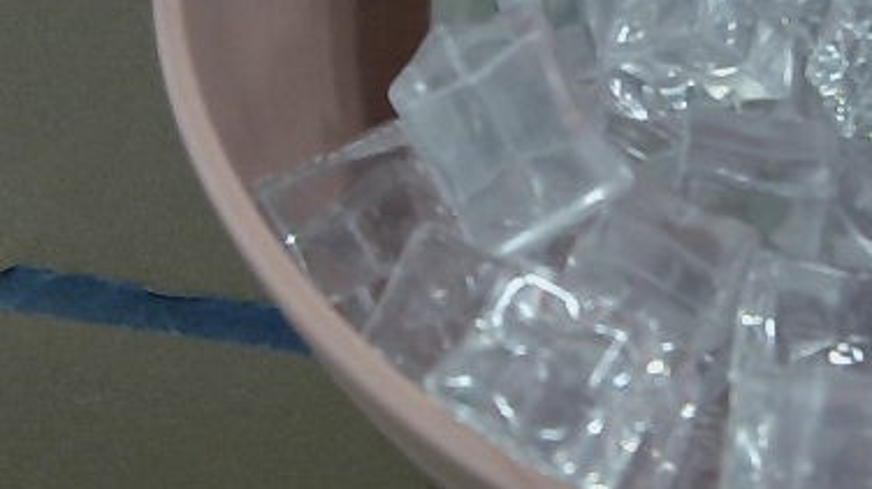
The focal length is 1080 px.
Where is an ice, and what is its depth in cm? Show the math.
Location: (518, 161)
Opposite edges: (432, 167), (566, 89)
Size in the image = √((566 − 432)² + (167 − 89)²) = 155 px
Actual size ≈ 2.1 cm
Distance = focal length × actual size / size in the image = 1080 × 2.1 / 155 = 14.6 cm
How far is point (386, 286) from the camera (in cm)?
14.5
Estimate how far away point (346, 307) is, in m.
0.161
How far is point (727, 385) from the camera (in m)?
0.130
